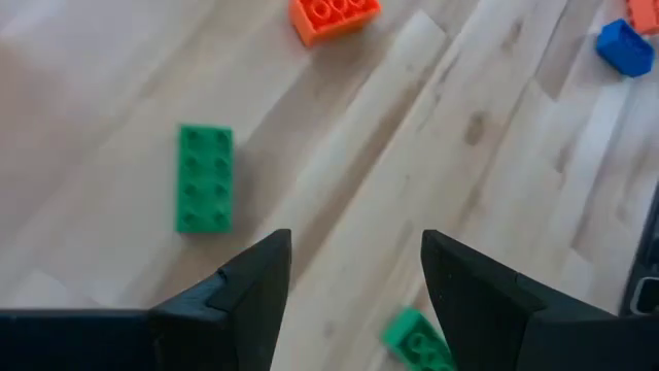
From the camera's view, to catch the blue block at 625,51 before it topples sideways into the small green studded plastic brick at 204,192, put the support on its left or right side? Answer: left
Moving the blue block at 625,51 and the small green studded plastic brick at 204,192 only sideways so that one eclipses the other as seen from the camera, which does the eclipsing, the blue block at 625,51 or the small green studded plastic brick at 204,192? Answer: the small green studded plastic brick
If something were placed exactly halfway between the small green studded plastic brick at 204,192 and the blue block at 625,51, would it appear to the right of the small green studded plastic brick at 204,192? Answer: yes
